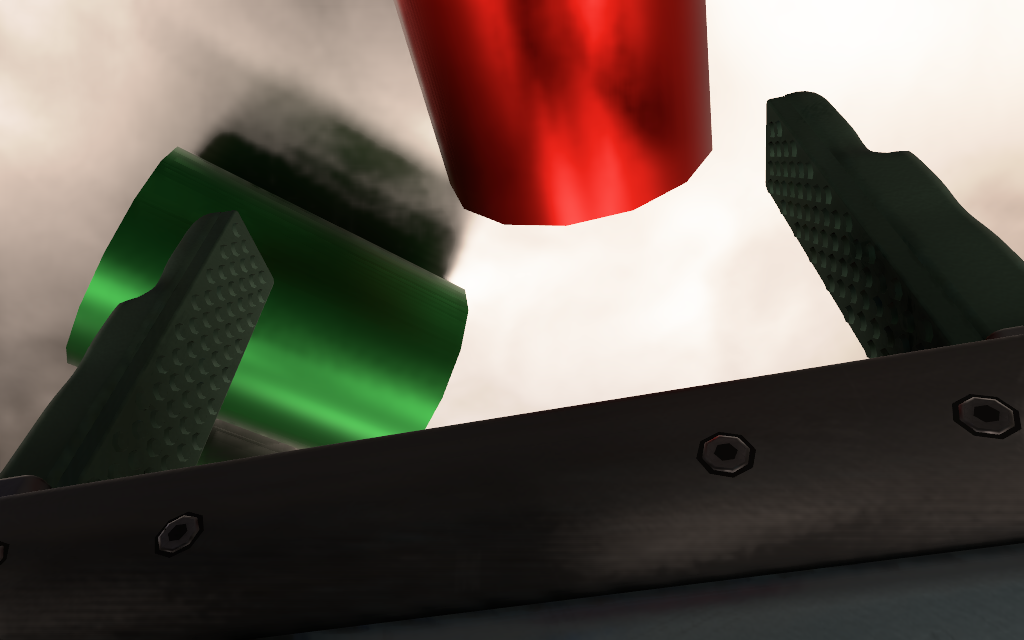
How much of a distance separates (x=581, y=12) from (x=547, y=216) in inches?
1.67

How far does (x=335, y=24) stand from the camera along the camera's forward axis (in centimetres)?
18.8

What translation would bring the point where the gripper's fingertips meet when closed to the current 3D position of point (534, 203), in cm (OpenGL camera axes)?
(0.8, -0.1, -0.1)

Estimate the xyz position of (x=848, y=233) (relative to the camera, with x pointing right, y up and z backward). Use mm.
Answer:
(51, 13, -106)

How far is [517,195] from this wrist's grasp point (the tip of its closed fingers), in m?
0.004

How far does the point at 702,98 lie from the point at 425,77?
0.059 m

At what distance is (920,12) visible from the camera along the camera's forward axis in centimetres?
18.8

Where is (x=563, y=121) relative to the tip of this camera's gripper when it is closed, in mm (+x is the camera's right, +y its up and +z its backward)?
(13, 13, 13)

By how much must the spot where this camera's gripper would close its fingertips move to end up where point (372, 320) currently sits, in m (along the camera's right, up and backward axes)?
(-0.035, -0.026, -0.039)

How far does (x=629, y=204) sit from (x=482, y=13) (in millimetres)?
49

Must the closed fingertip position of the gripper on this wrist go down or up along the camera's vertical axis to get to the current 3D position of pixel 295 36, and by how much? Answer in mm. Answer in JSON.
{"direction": "up", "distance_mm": 50}

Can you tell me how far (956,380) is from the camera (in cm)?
6.0

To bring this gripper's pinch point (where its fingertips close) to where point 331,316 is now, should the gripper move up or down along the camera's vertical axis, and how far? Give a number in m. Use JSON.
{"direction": "down", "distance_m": 0.025}

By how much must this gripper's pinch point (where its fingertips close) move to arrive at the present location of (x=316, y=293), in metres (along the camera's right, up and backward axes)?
(-0.048, -0.019, -0.033)

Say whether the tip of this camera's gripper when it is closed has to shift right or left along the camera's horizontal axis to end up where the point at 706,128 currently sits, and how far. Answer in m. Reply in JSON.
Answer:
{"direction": "right", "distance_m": 0.046}

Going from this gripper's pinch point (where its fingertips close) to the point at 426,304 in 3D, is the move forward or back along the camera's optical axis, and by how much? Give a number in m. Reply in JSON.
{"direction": "forward", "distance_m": 0.051}

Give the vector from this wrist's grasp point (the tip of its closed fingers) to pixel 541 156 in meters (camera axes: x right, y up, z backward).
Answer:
(0.009, 0.007, 0.008)

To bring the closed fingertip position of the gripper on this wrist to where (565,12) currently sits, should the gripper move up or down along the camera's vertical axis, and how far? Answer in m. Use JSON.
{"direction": "up", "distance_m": 0.028}

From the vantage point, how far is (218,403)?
0.130 m

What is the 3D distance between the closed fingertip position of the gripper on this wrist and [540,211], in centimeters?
0.9
